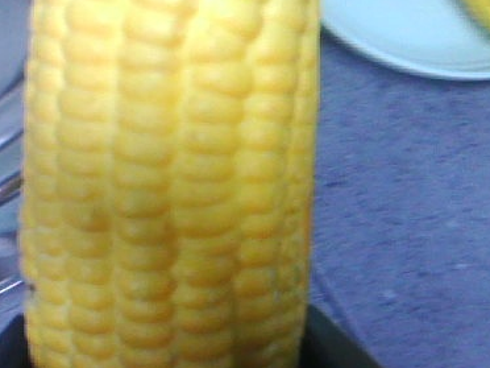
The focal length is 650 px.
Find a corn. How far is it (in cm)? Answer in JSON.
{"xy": [173, 66], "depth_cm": 8.3}
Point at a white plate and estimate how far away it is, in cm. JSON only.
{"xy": [390, 5], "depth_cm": 34.8}
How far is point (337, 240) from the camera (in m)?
0.312
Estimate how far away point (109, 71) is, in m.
0.084
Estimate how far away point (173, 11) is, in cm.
8.3
